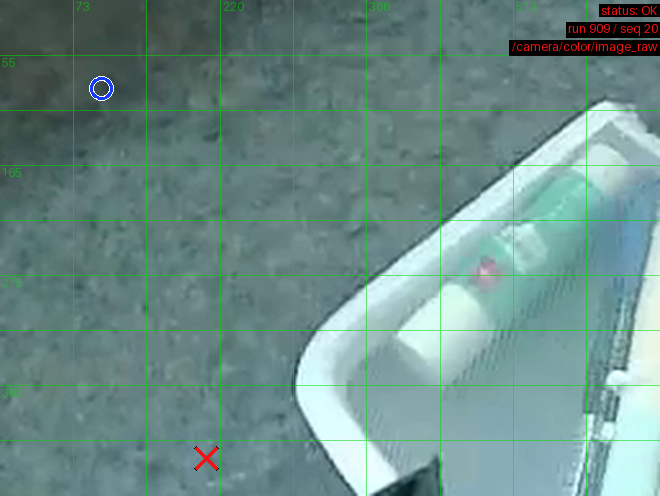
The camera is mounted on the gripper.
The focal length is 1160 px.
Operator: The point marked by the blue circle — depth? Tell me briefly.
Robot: 39.5 cm.
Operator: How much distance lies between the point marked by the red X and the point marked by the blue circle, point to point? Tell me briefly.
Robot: Roughly 13.0 cm in a straight line.
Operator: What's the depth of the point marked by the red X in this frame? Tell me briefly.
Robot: Approximately 34.1 cm.
